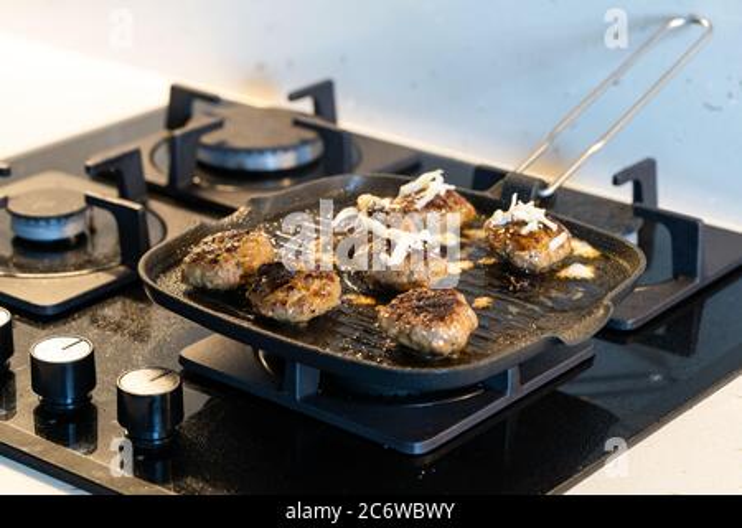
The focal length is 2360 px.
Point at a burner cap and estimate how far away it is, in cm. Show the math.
Position in the image: (259, 141)
Opposite edges: (201, 139), (320, 142)
Size in the image = sqrt((320 - 201)^2 + (142 - 139)^2) = 119 px
Real size ≈ 9.5 cm
Depth = focal length * real size / size in the image = 2360 * 9.5 / 119 = 188.4 cm
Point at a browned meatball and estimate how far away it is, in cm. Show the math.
Position in the image: (429, 320)
Opposite edges: (378, 314), (477, 325)
Size in the image = sqrt((477 - 378)^2 + (325 - 314)^2) = 100 px
Real size ≈ 6.2 cm
Depth = focal length * real size / size in the image = 2360 * 6.2 / 100 = 146.3 cm
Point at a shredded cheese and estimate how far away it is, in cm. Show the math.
Position in the image: (523, 216)
Opposite edges: (495, 212), (556, 225)
Size in the image = sqrt((556 - 495)^2 + (225 - 212)^2) = 62 px
Real size ≈ 4.2 cm
Depth = focal length * real size / size in the image = 2360 * 4.2 / 62 = 159.9 cm
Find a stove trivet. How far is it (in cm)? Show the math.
Position in the image: (381, 411)
Opposite edges: (187, 372), (589, 358)
Size in the image = sqrt((589 - 187)^2 + (372 - 358)^2) = 402 px
Real size ≈ 25.4 cm
Depth = focal length * real size / size in the image = 2360 * 25.4 / 402 = 149.1 cm
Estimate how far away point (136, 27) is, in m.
2.17
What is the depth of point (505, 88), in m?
1.91
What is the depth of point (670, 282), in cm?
166.7
